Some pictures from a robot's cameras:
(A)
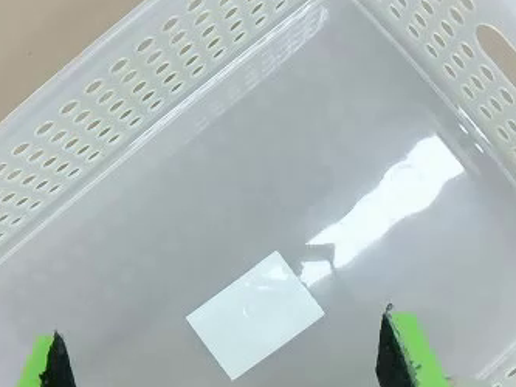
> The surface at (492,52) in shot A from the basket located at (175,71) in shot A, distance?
14.9 centimetres
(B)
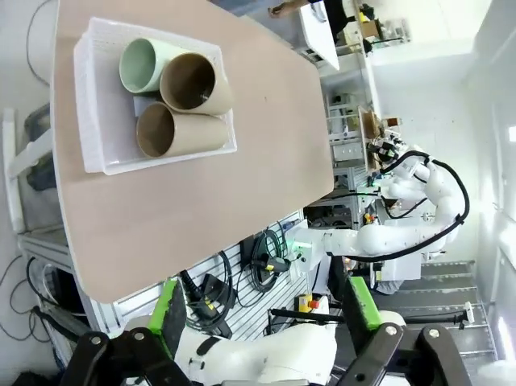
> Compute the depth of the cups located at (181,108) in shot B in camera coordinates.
40.0 centimetres
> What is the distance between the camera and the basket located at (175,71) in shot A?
22.7 centimetres
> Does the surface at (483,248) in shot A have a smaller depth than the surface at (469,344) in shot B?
yes
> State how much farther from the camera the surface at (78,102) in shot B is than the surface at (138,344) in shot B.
25.9 centimetres
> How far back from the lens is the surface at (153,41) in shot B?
36.5 centimetres
